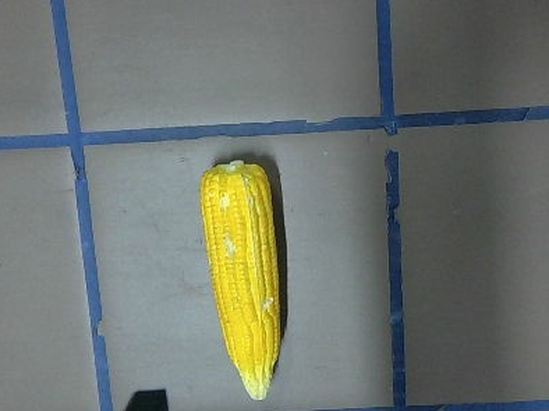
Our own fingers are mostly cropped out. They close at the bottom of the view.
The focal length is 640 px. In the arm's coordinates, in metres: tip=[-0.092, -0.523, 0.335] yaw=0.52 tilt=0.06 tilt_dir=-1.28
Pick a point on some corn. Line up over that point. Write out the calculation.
Corn: at (237, 202)
Where the gripper would land: (332, 172)
Error right in the image ≈ -0.068 m
Error up in the image ≈ -0.012 m
Image right, in the arm's axes = (cos(yaw), sin(yaw)) = (cos(0.52), sin(0.52)) = (0.868, 0.497)
Image up, in the arm's axes = (-sin(yaw), cos(yaw)) = (-0.497, 0.868)
Move = error right × image right + error up × image up = -0.068 × (0.868, 0.497) + (-0.012) × (-0.497, 0.868) = (-0.053, -0.044) m
New position = tip + move = (-0.092, -0.523) + (-0.053, -0.044) = (-0.145, -0.567) m
Distance to move = √((-0.053)² + (-0.044)²) = 0.069 m
Lined up already (within 0.02 m)? 0.069 ≥ 0.02, so no
